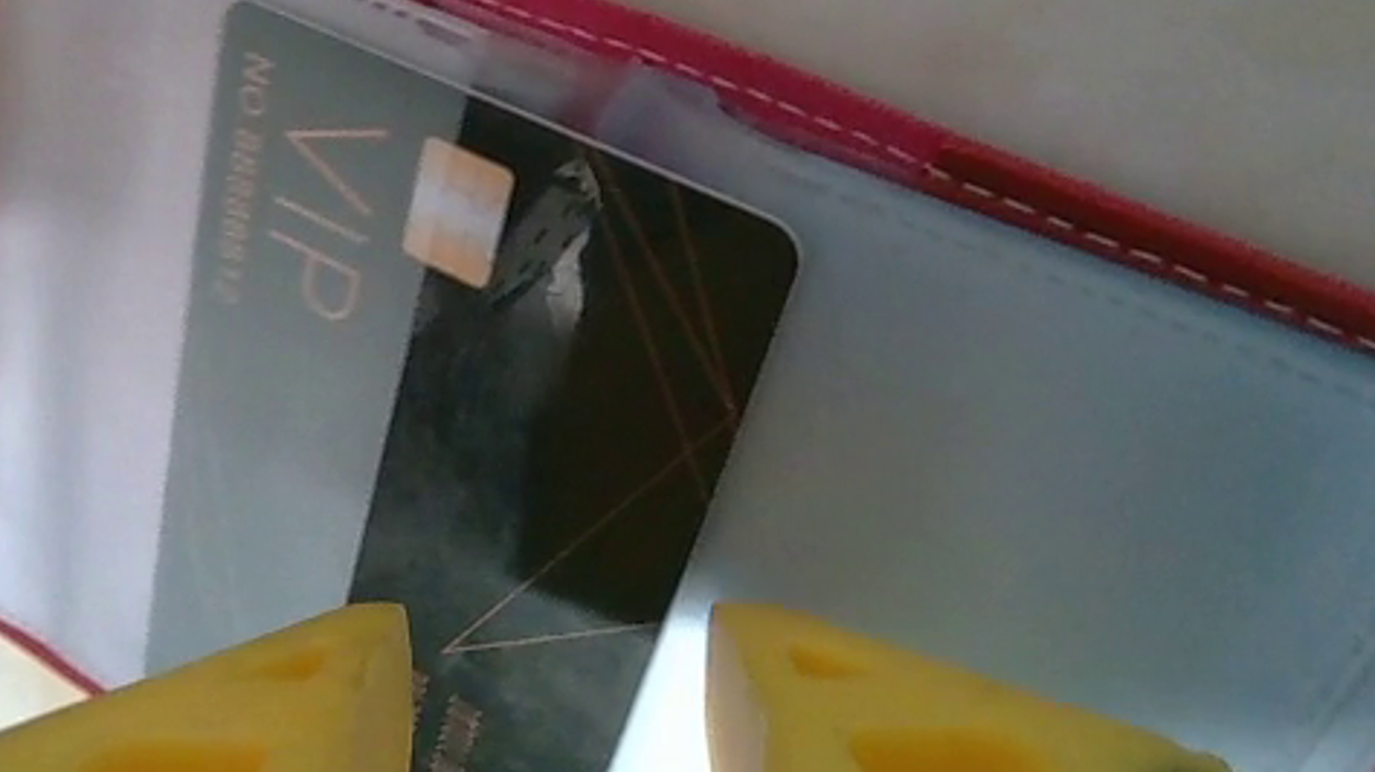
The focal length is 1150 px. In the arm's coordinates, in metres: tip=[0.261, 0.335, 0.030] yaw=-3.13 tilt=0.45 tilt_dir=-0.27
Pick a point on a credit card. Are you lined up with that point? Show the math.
Credit card: pixel (497, 390)
Going straight down, the gripper lands at: (607, 588)
Offset right in the image ≈ -0.011 m
Offset up in the image ≈ 0.018 m
Image right, in the arm's axes = (cos(yaw), sin(yaw)) = (cos(-3.13), sin(-3.13)) = (-1.000, -0.012)
Image up, in the arm's axes = (-sin(yaw), cos(yaw)) = (0.012, -1.000)
Move = offset right * image right + offset up * image up = -0.011 * (-1.000, -0.012) + 0.018 * (0.012, -1.000) = (0.011, -0.018) m
Target = tip + move = (0.261, 0.335) + (0.011, -0.018) = (0.272, 0.317) m
Length of the move = sqrt(0.011^2 + (-0.018)^2) = 0.021 m
Lined up (within 0.02 m)? 0.021 >= 0.02, so no
